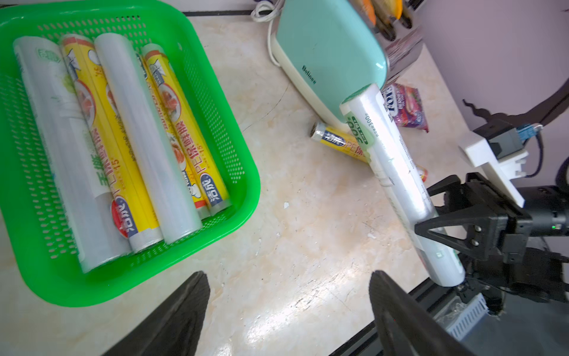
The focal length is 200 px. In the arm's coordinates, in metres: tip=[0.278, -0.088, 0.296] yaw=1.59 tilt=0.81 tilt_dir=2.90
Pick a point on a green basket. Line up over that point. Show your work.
Green basket: at (149, 21)
Going straight down, the gripper lands at: (244, 250)
Gap right in the image ≈ -0.184 m
Gap up in the image ≈ 0.344 m
Image right, in the arm's axes = (cos(yaw), sin(yaw)) = (cos(1.59), sin(1.59)) = (-0.019, 1.000)
Image up, in the arm's axes = (-sin(yaw), cos(yaw)) = (-1.000, -0.019)
Move = gap right × image right + gap up × image up = -0.184 × (-0.019, 1.000) + 0.344 × (-1.000, -0.019) = (-0.341, -0.191) m
Target = tip + move = (0.278, -0.088) + (-0.341, -0.191) = (-0.063, -0.279) m
Distance to move = √((-0.341)² + (-0.191)²) = 0.391 m
Lined up already (within 0.02 m)? 0.391 ≥ 0.02, so no
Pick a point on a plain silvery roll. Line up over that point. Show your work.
Plain silvery roll: at (170, 197)
Going straight down, the gripper lands at: (244, 250)
Gap right in the image ≈ -0.108 m
Gap up in the image ≈ 0.069 m
Image right, in the arm's axes = (cos(yaw), sin(yaw)) = (cos(1.59), sin(1.59)) = (-0.019, 1.000)
Image up, in the arm's axes = (-sin(yaw), cos(yaw)) = (-1.000, -0.019)
Move = gap right × image right + gap up × image up = -0.108 × (-0.019, 1.000) + 0.069 × (-1.000, -0.019) = (-0.067, -0.109) m
Target = tip + move = (0.278, -0.088) + (-0.067, -0.109) = (0.211, -0.197) m
Distance to move = √((-0.067)² + (-0.109)²) = 0.128 m
Lined up already (within 0.02 m)? 0.128 ≥ 0.02, so no
